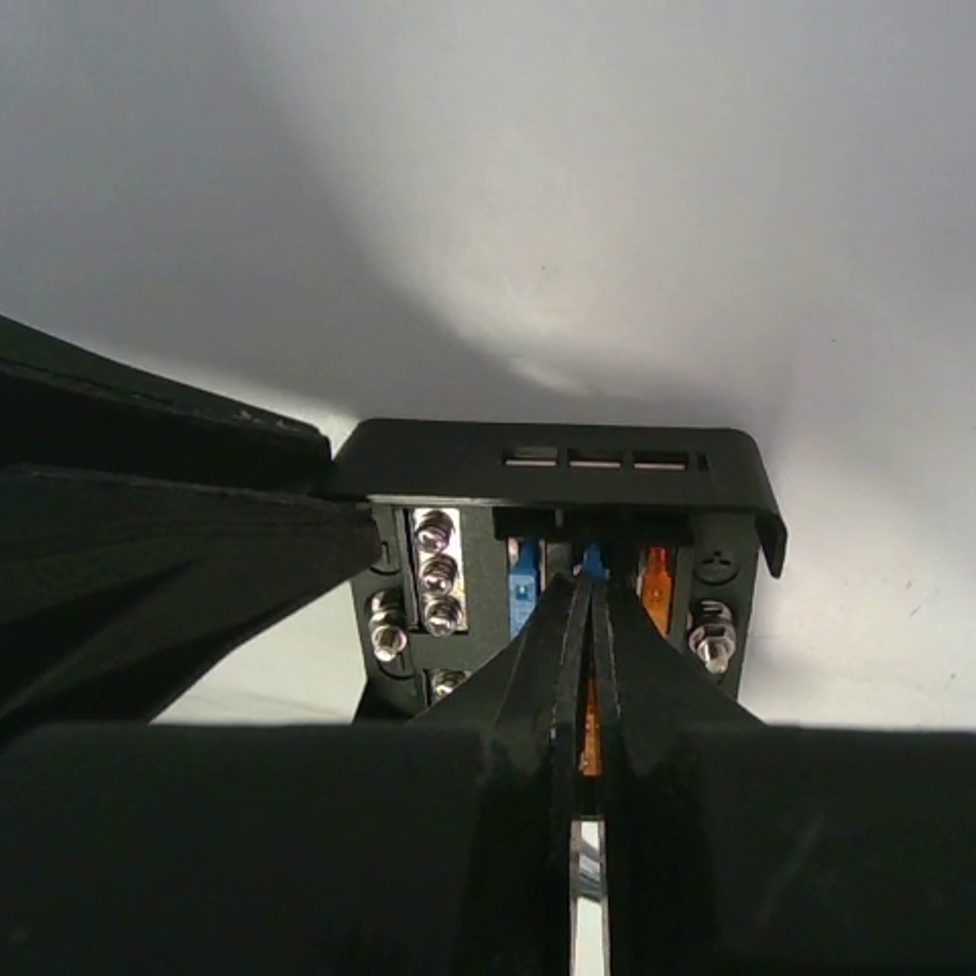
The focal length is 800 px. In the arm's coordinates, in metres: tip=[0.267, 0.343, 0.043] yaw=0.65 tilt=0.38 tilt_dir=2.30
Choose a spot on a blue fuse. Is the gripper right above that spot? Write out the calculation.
Blue fuse: at (525, 580)
Where the gripper would land: (578, 565)
Error right in the image ~ -0.011 m
Error up in the image ~ -0.001 m
Image right, in the arm's axes = (cos(yaw), sin(yaw)) = (cos(0.65), sin(0.65)) = (0.796, 0.605)
Image up, in the arm's axes = (-sin(yaw), cos(yaw)) = (-0.605, 0.796)
Move = error right * image right + error up * image up = -0.011 * (0.796, 0.605) + (-0.001) * (-0.605, 0.796) = (-0.008, -0.007) m
Target = tip + move = (0.267, 0.343) + (-0.008, -0.007) = (0.259, 0.336) m
Distance to move = sqrt((-0.008)**2 + (-0.007)**2) = 0.011 m
Lined up (within 0.02 m)? 0.011 < 0.02, so yes
